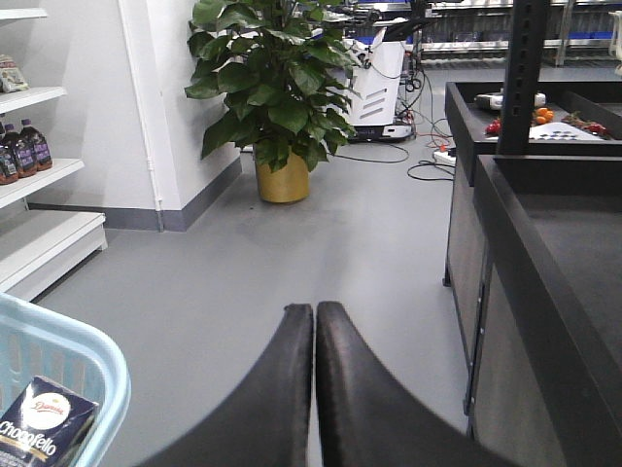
Along the viewing direction, how far away is the point at 397,444? [m] Leave out the unit.
0.06
Distance between the point at 397,444 and the point at 205,84 please
[m] Leave out the unit.
2.42
How far off is the point at 42,427 from whoever took this picture? [m] Leave out the unit.
0.38
what is distance of the point at 115,32 to the camera
[m] Leave out the unit.
2.06
